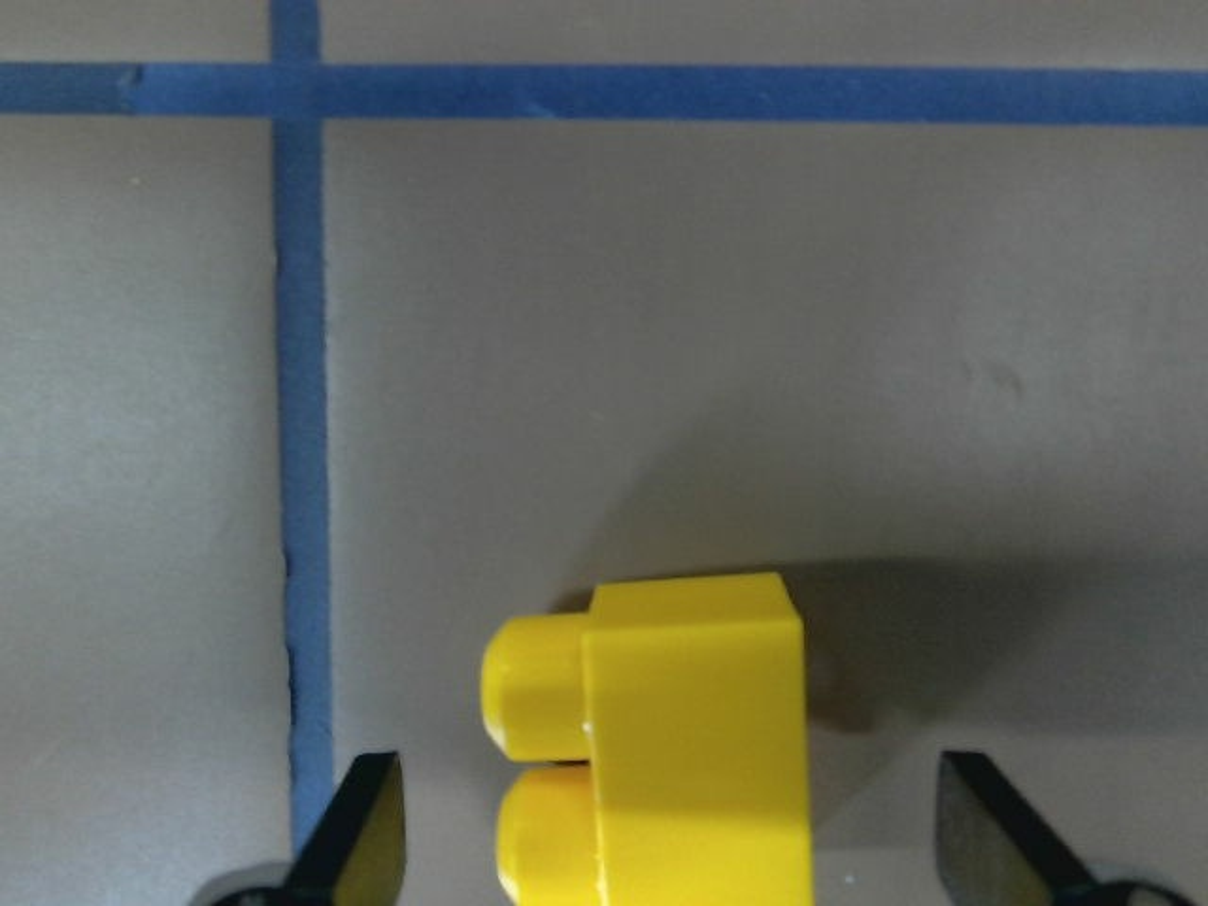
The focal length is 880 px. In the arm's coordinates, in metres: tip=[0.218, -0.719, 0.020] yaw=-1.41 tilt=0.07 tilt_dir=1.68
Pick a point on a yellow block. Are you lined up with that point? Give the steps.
Yellow block: at (652, 746)
Going straight down, the gripper lands at: (676, 770)
Error right in the picture ≈ -0.004 m
Error up in the picture ≈ 0.009 m
Picture right, in the arm's axes = (cos(yaw), sin(yaw)) = (cos(-1.41), sin(-1.41)) = (0.160, -0.987)
Picture up, in the arm's axes = (-sin(yaw), cos(yaw)) = (0.987, 0.160)
Move = error right * picture right + error up * picture up = -0.004 * (0.160, -0.987) + 0.009 * (0.987, 0.160) = (0.008, 0.005) m
Goal = tip + move = (0.218, -0.719) + (0.008, 0.005) = (0.226, -0.714) m
Distance to move = sqrt(0.008^2 + 0.005^2) = 0.009 m
Lined up (within 0.02 m)? 0.009 < 0.02, so yes
